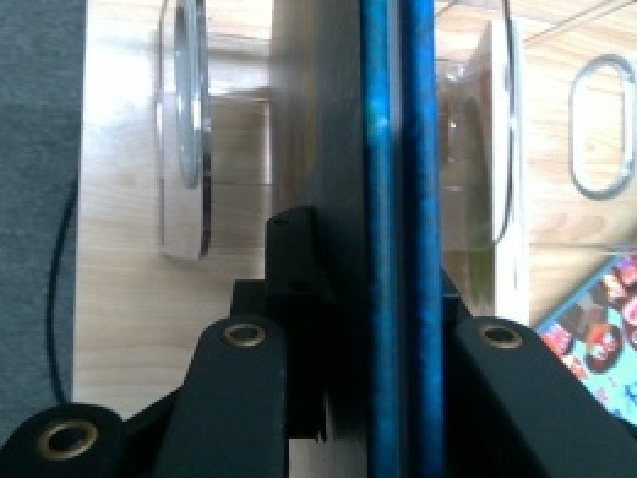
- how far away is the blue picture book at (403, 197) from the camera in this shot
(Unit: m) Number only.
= 0.066
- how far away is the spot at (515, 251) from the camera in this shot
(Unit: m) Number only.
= 0.284
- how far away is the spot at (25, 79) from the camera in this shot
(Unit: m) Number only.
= 0.855
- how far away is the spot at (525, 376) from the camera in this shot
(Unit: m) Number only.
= 0.069
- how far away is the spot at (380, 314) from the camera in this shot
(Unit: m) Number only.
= 0.066
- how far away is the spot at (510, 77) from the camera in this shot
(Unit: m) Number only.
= 0.274
